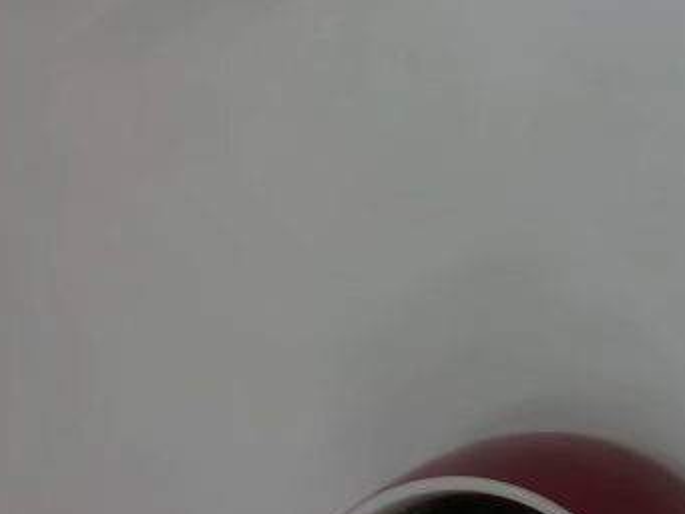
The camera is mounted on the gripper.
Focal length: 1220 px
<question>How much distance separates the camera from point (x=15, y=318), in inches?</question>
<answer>Maybe 15.6 in.</answer>
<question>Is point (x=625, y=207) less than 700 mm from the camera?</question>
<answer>Yes.</answer>
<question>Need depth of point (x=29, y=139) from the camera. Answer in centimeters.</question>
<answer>Close to 40.0 cm.</answer>
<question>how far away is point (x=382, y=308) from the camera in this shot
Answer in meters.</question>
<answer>I'd say 0.337 m.</answer>
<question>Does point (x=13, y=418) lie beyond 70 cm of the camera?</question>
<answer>No.</answer>
